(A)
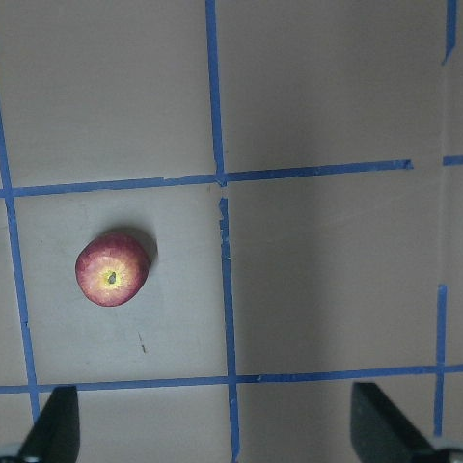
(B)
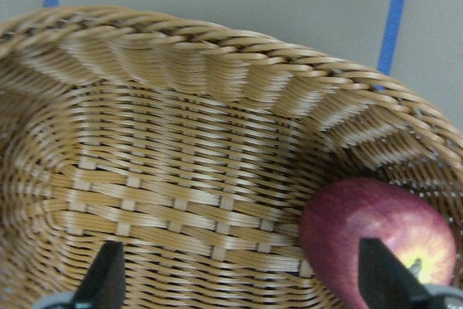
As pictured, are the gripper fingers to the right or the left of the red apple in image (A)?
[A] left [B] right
B
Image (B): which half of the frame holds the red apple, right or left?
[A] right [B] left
A
